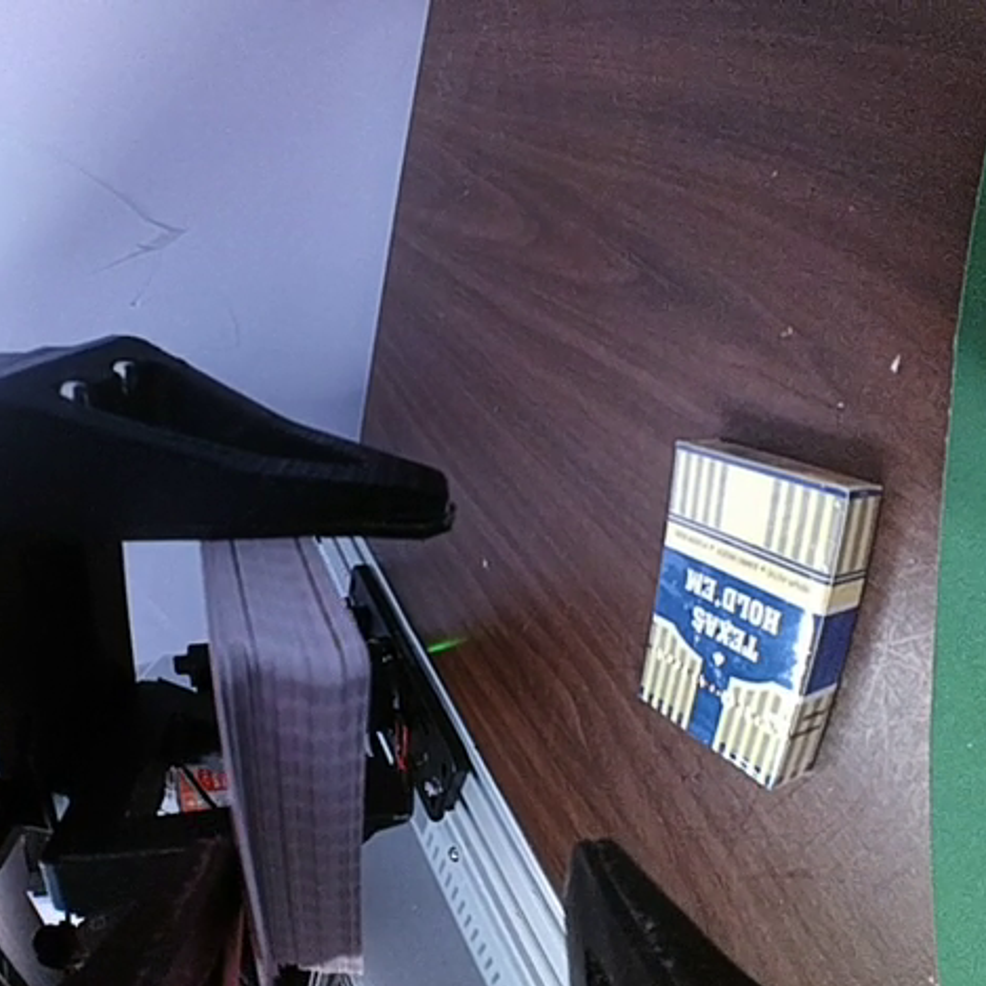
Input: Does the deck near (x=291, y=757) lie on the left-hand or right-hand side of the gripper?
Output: left
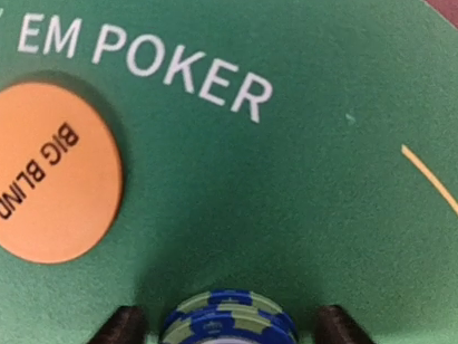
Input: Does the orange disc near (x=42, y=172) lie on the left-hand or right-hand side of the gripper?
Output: left
